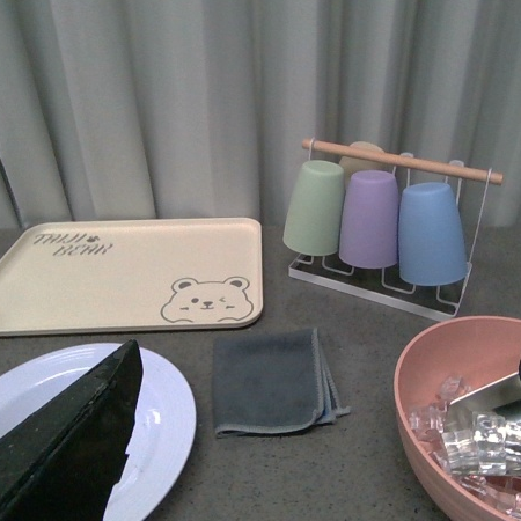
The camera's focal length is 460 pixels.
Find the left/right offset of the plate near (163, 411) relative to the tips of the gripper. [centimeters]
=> 11.9 left
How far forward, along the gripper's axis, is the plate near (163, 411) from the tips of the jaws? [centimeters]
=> 21.4
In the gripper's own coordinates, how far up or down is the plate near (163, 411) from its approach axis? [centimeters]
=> 27.1 down
